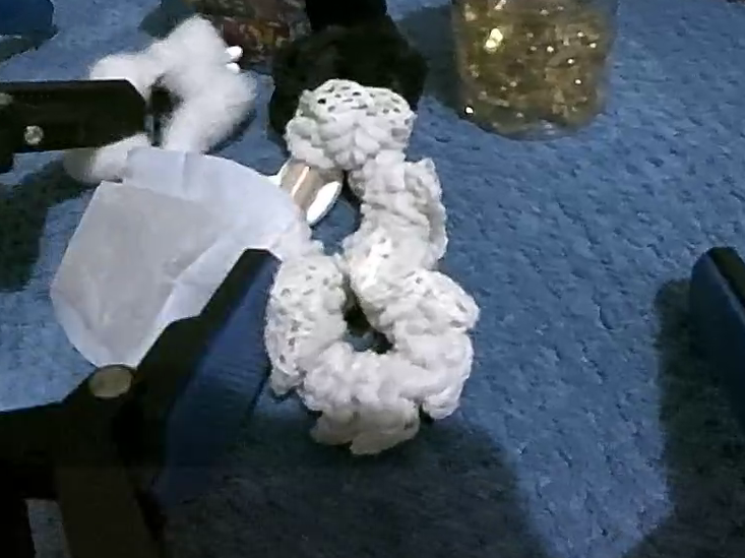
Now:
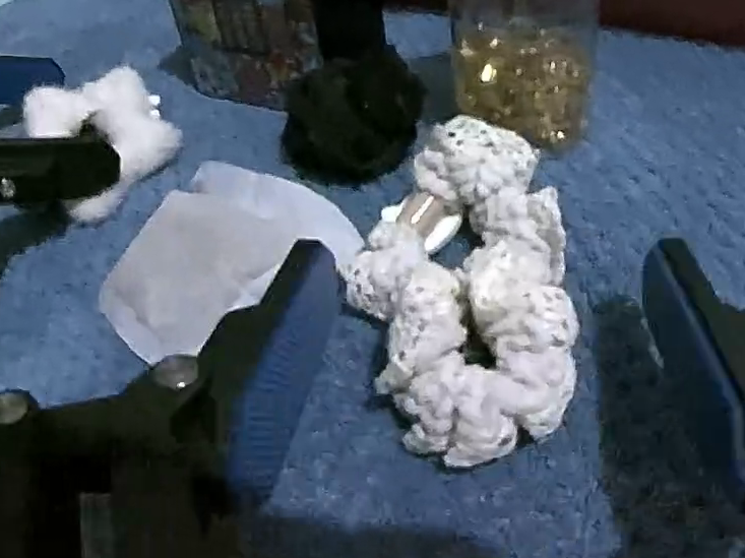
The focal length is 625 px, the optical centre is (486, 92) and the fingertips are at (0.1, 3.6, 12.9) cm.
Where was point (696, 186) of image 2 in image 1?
[723, 172]
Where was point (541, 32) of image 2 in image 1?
out of view
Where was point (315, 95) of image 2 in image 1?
[302, 70]
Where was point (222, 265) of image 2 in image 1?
[154, 264]
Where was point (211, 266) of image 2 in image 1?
[145, 266]
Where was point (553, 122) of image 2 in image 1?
[566, 96]
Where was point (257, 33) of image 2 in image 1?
out of view
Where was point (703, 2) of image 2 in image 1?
out of view
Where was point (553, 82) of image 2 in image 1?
[567, 53]
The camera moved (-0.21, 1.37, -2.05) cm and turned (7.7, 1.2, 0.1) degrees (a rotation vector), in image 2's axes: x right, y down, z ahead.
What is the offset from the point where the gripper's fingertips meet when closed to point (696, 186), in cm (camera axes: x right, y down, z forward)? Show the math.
In image 1: (723, 172)
Lens distortion: small
Corrected for the turn = (723, 172) rotated by (-7.7, -1.2, -0.1) degrees = (714, 258)
Parallax in y = 258 − 186 = 72 px
Pixels from centre = 258 − 92 = 166 px
Depth = (focal length × move down − pixels from centre × move ahead) / parallax = (625 × 1.37 − 166 × (-2.05)) / 72 = (856.25 − (-340.3)) / 72 = 1196.55 / 72 = 16.6 cm
Right of the camera ≈ 5.9 cm
Down from the camera ≈ 2.6 cm
From the fingertips = (right, down, depth) − fingertips = (5.9, 2.6, 16.6) − (0.1, 3.6, 12.9) = (5.8, -1.0, 3.7) cm
Between the fingers? no
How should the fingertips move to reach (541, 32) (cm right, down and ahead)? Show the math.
In image 1: out of view, so can't triangulate
Depth by eye ≈ 16.6 cm
Right of the camera = (x − centre x) × depth / focal length = (541 − 486) × 16.6 / 625 = 1.5 cm
Down from the camera = (y − centre y) × depth / focal length = (32 − 92) × 16.6 / 625 = -1.6 cm
From the fingertips = (right, down, depth) − fingertips = (1.5, -1.6, 16.6) − (0.1, 3.6, 12.9) = (1.4, -5.2, 3.7) cm
Between the fingers? no
